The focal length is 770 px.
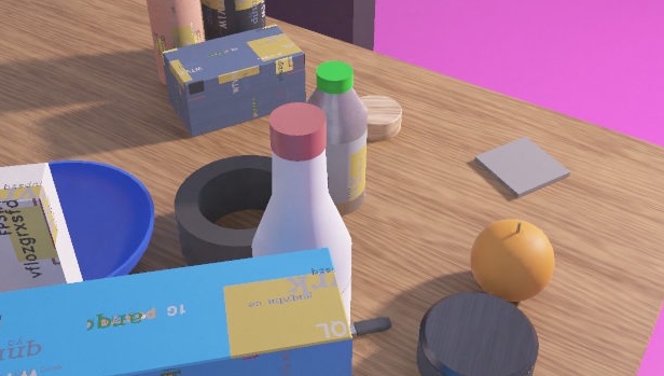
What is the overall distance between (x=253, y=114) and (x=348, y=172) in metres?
0.179

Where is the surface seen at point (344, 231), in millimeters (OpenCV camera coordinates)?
(7, 26, 455)

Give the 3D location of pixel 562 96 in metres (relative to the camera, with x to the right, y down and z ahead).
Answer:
(0.712, -0.283, 2.330)

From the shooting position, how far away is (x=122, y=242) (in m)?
0.651

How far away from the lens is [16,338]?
34.2 cm

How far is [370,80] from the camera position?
85.7 cm

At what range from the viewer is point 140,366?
33.0cm

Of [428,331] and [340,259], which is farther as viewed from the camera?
[428,331]

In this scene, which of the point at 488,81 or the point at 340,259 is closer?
the point at 340,259

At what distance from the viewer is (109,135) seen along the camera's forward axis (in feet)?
2.554

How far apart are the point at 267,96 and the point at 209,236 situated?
0.233 meters

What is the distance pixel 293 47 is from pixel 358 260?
0.843 feet

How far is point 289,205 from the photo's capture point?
42.4cm

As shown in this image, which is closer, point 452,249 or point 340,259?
point 340,259

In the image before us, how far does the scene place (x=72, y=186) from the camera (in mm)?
682

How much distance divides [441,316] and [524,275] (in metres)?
0.073

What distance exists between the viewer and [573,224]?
0.677 meters

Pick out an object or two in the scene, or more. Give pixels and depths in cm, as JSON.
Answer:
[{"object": "can", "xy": [476, 350], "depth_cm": 53.1}, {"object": "plug", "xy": [371, 325], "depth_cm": 58.5}]
